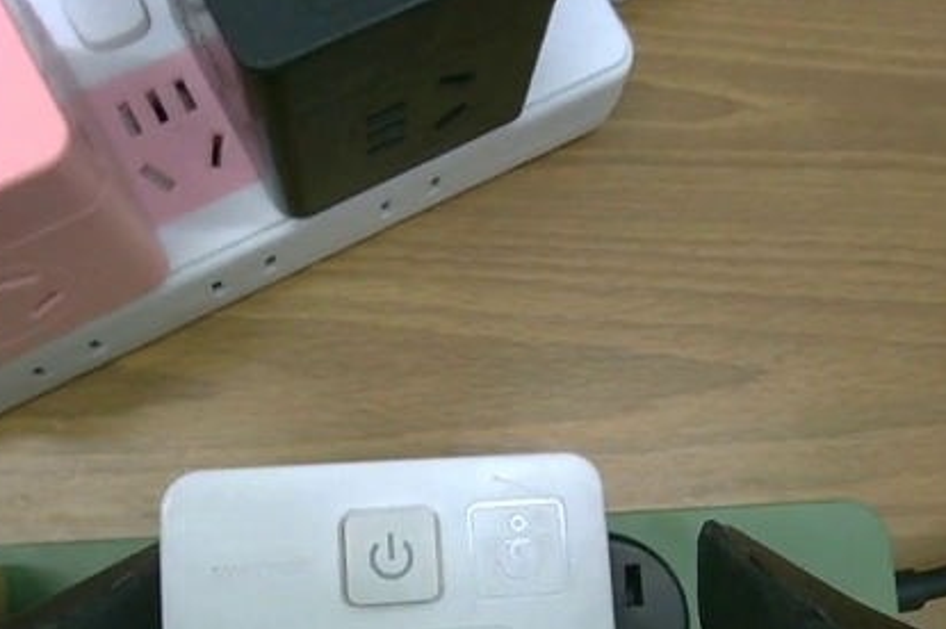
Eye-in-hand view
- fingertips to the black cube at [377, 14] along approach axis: 2.1 inches
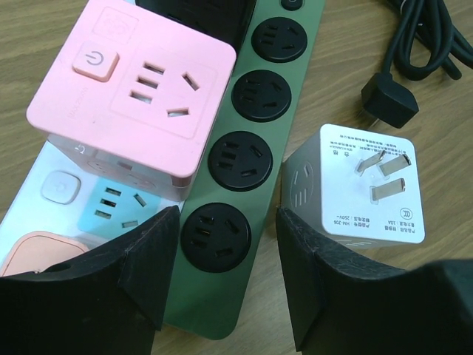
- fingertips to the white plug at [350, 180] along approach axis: 0.5 inches
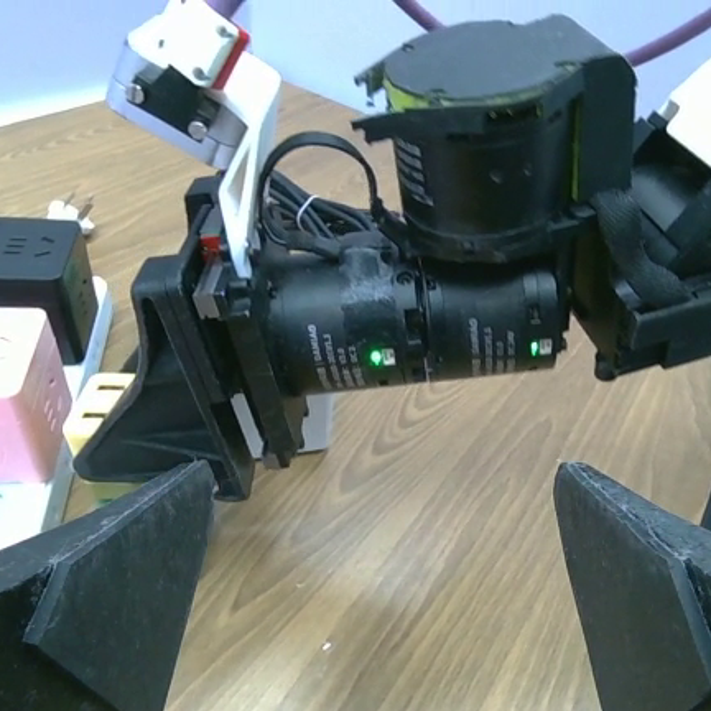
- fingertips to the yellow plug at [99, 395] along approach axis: 4.0 inches
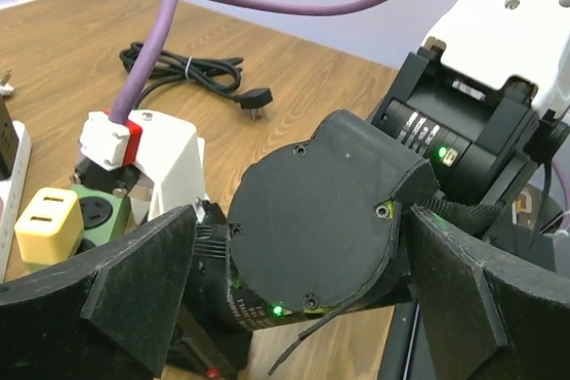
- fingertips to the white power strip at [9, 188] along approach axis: 4.6 inches
